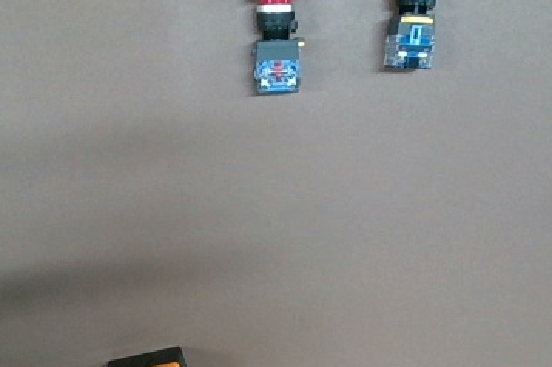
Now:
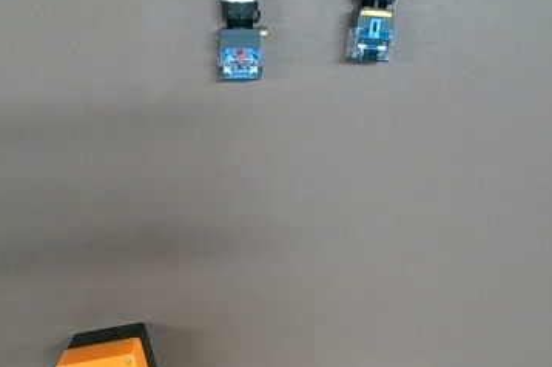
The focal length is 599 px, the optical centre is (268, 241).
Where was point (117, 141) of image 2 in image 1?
[151, 159]
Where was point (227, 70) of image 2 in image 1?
[264, 82]
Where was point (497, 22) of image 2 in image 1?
[537, 25]
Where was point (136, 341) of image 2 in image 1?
[175, 366]
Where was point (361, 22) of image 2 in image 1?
[402, 29]
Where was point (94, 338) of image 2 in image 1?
[130, 365]
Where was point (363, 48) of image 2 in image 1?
[403, 56]
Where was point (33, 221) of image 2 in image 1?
[64, 245]
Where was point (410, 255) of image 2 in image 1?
[453, 266]
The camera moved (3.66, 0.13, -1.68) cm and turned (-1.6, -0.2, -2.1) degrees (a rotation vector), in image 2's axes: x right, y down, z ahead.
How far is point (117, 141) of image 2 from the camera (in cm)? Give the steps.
Same point in image 1: (151, 159)
Lens distortion: small
Corrected for the turn = (151, 159) rotated by (1.6, 0.2, 2.1) degrees = (156, 138)
Shift in x = 156 - 117 = 39 px
Pixels from centre = 156 - 268 = -112 px
Depth = (focal length * move right - pixels from centre * move ahead) / shift = (599 * 3.66 - (-112) * (-1.68)) / 39 = (2192.34 - 188.16) / 39 = 2004.18 / 39 = 51.4 cm
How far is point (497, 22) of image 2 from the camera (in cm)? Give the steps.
Same point in image 1: (537, 25)
Lens distortion: small
Corrected for the turn = (537, 25) rotated by (1.6, 0.2, 2.1) degrees = (550, 16)
Shift in x = 550 - 497 = 53 px
Pixels from centre = 550 - 268 = 282 px
Depth = (focal length * move right - pixels from centre * move ahead) / shift = (599 * 3.66 - 282 * (-1.68)) / 53 = (2192.34 - (-473.76)) / 53 = 2666.1 / 53 = 50.3 cm
